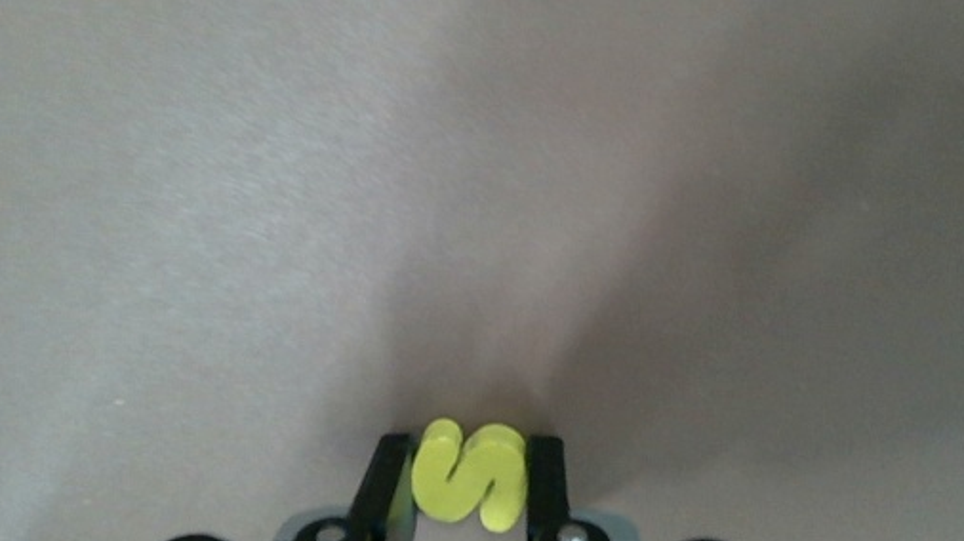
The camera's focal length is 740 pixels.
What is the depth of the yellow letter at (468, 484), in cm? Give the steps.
Physical span ≈ 1.7 cm
Edge pixels: (464, 516), (476, 431)
Apparent span = √((476 − 464)² + (516 − 431)²) = 86 px
Distance from the camera = focal length × physical span ÷ apparent span = 740 × 1.7 ÷ 86 = 14.6 cm
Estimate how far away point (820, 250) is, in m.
0.147
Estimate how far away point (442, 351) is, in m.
0.155
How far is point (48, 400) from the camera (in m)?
0.163
